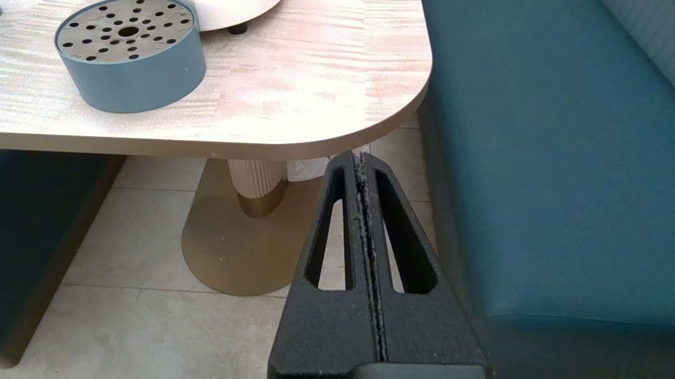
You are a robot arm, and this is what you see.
[request] The surface at (231, 16) — depth?
(a) 87 centimetres
(b) 42 centimetres
[reply] (b) 42 centimetres
[request] Please estimate how far the surface at (600, 76) lies from the surface at (169, 1).
(a) 43 centimetres
(b) 92 centimetres
[reply] (b) 92 centimetres
[request] quick check: the surface at (257, 152) or the surface at (600, 76) closer to cam?
(a) the surface at (257, 152)
(b) the surface at (600, 76)
[reply] (a) the surface at (257, 152)
[request] The surface at (169, 1): less than 70 centimetres from camera?
(a) Yes
(b) No
[reply] (a) Yes
[request] How much distance lies between the surface at (260, 323) and the surface at (231, 16), point to point?
(a) 43 centimetres
(b) 77 centimetres
(c) 138 centimetres
[reply] (b) 77 centimetres
[request] Which is nearer to the camera, would you say: the surface at (260, 323) or the surface at (138, 127)?
(a) the surface at (260, 323)
(b) the surface at (138, 127)
[reply] (b) the surface at (138, 127)
